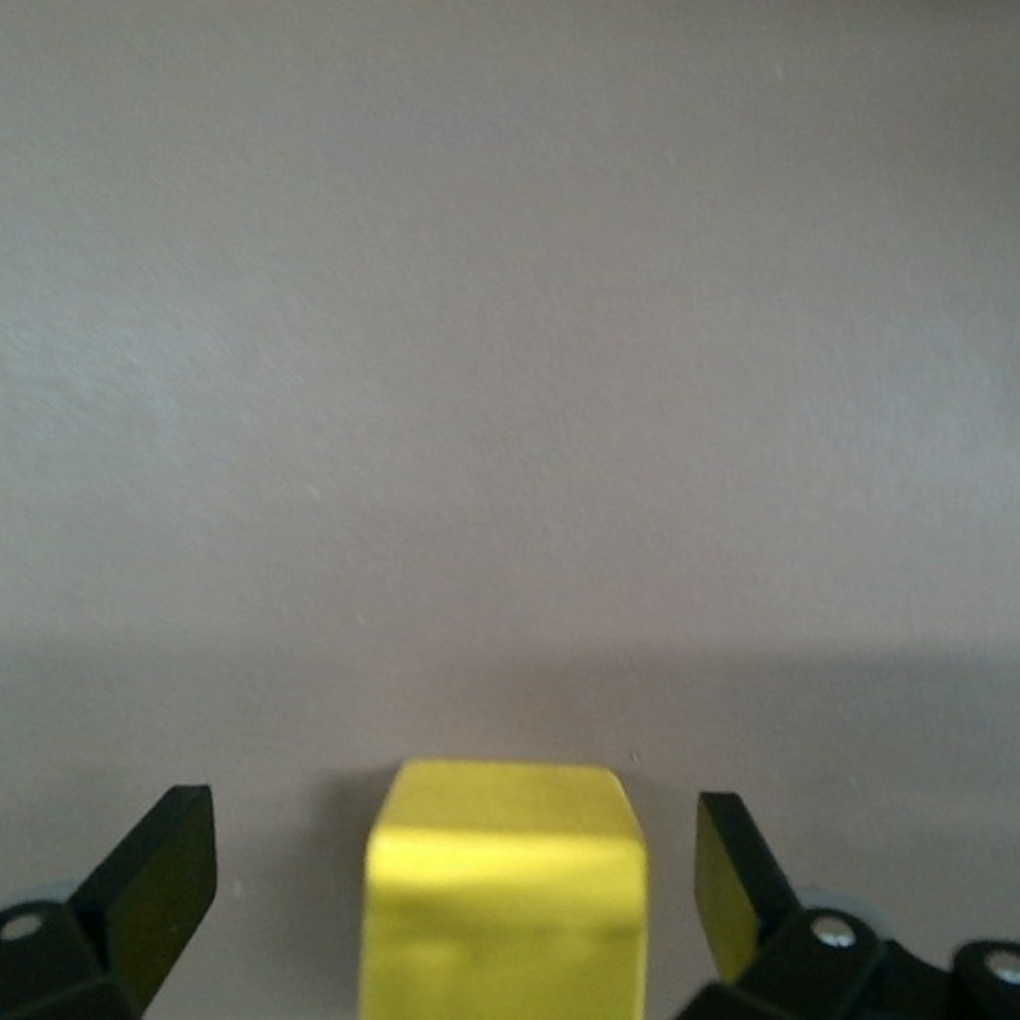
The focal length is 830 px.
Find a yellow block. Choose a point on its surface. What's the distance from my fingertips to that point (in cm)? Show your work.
Where the fingertips would meet: at (463, 812), depth ≈ 16.4 cm
Yellow block: at (504, 870), depth ≈ 14.0 cm
Ahead = object depth − fingertip depth = 14.0 − 16.4 = -2.4 cm
Right of the fingertips ≈ 0.9 cm
Down from the fingertips ≈ 0.1 cm
Straight-line distance = √(ahead² + right² + down²) = √((-2.4)² + 0.9² + 0.1²) = 2.6 cm
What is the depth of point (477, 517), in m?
0.19
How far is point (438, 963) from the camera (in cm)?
13.8
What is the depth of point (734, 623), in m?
0.19
